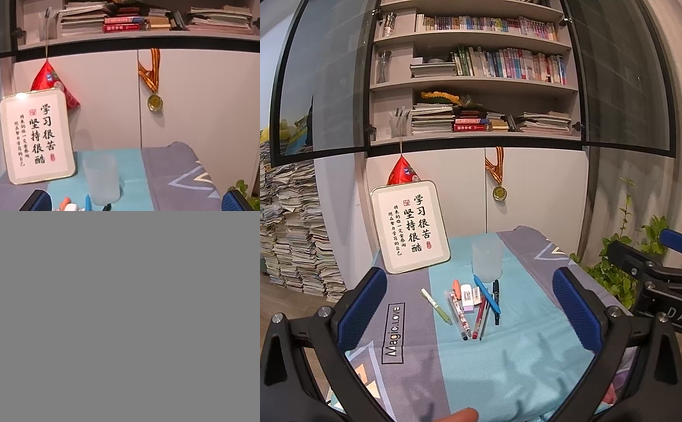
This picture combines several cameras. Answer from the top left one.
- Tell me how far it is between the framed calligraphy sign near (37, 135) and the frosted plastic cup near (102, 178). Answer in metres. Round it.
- 0.24m
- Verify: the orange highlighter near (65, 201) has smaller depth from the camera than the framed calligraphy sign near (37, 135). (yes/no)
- Yes
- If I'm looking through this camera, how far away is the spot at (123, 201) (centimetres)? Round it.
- 46cm
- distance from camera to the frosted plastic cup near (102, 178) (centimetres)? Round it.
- 43cm
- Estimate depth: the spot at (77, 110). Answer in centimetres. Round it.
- 87cm
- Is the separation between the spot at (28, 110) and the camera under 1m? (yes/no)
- Yes
